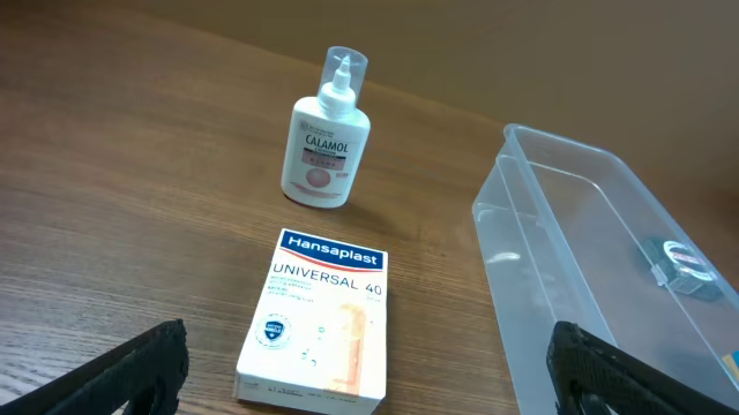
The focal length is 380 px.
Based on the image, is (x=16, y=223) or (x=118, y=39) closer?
(x=16, y=223)

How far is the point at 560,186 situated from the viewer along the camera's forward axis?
0.403 metres

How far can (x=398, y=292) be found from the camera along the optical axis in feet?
1.001

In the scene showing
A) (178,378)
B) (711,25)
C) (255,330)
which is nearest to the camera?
(178,378)

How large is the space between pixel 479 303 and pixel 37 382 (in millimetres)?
296

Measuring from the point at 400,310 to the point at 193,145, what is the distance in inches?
9.97

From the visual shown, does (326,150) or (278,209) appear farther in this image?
(278,209)

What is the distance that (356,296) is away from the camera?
0.242 metres

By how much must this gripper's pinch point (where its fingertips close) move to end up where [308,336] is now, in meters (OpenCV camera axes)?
(-0.034, 0.040, 0.120)

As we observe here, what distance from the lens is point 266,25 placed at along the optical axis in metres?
0.558

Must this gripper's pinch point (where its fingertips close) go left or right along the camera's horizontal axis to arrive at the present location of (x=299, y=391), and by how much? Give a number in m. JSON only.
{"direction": "left", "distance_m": 0.037}

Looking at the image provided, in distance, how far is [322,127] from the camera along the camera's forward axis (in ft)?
0.947

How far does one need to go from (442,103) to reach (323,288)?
456mm

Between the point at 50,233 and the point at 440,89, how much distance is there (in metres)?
0.520

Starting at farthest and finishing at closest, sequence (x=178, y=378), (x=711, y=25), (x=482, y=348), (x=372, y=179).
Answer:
(x=711, y=25), (x=372, y=179), (x=482, y=348), (x=178, y=378)

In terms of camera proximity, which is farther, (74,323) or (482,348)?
(482,348)

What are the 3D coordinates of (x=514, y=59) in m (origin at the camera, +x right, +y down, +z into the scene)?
(0.217, -0.224, 0.559)

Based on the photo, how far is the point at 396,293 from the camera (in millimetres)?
303

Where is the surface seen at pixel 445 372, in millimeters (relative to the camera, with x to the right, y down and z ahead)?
(53, 116, 264)

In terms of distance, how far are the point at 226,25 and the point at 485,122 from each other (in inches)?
16.80

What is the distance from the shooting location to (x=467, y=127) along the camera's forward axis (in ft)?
1.864

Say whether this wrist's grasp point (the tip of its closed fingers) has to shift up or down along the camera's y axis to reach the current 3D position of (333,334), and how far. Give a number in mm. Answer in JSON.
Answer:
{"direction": "down", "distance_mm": 41}

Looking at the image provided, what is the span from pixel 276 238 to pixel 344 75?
14.0 centimetres

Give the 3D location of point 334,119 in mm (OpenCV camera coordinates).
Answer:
(-27, -68, 285)

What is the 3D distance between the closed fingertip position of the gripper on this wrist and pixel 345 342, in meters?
0.132

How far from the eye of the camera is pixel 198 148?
365 mm

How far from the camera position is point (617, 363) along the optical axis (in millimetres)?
70
